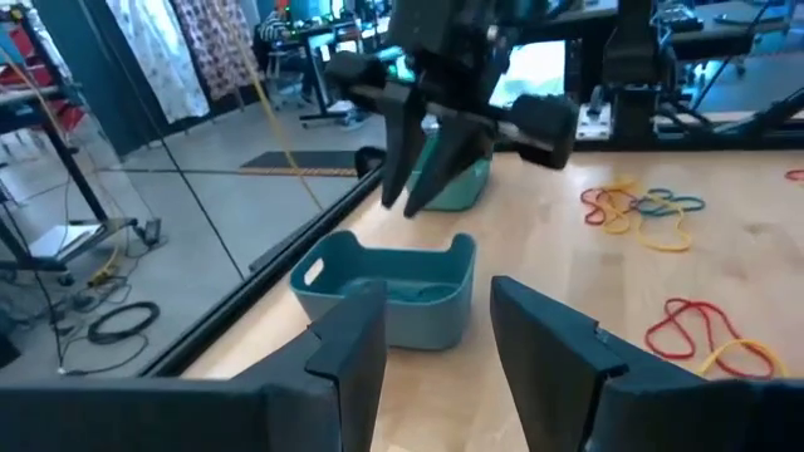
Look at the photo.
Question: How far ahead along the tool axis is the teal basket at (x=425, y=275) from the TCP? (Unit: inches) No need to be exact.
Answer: 10 inches

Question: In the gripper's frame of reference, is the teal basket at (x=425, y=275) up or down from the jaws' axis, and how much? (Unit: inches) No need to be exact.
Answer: down: 5 inches

